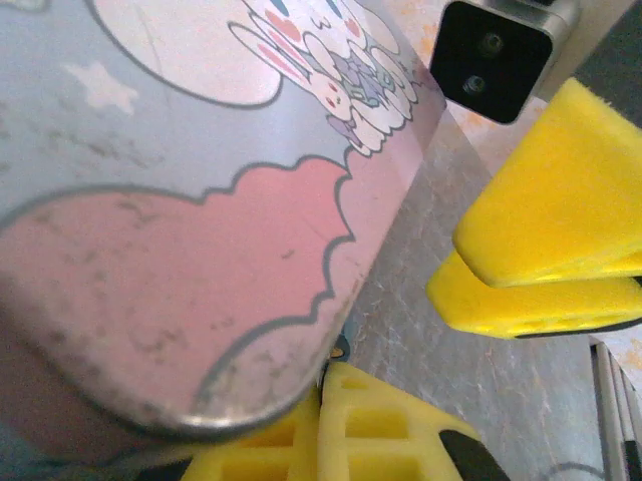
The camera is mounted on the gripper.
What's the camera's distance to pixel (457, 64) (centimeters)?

15.1

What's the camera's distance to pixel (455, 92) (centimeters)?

16.0

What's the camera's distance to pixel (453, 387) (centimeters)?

20.6

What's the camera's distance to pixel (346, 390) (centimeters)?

8.1

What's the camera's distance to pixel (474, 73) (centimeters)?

15.0

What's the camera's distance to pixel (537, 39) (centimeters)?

13.0

